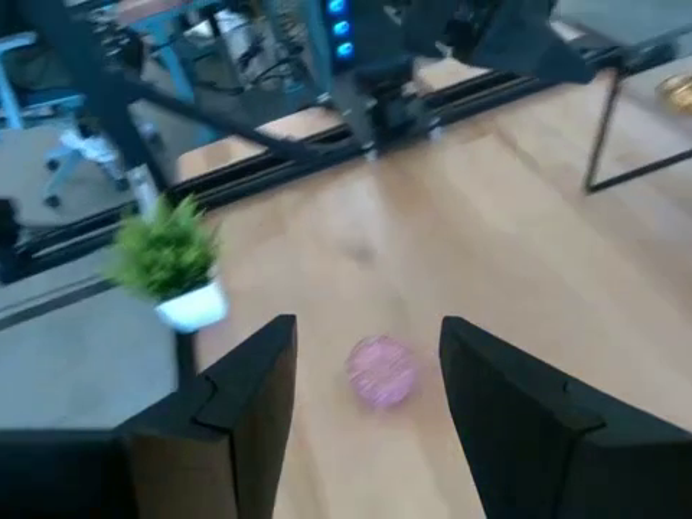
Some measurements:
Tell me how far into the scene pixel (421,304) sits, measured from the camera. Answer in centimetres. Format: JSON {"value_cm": 51.8}
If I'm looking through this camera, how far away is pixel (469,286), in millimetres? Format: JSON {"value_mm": 523}
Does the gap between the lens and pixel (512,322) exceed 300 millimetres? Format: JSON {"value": true}
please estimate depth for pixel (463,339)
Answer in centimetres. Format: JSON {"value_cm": 9.3}
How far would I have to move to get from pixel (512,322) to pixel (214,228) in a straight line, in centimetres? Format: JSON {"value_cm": 42.3}
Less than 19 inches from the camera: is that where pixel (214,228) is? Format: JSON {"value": false}
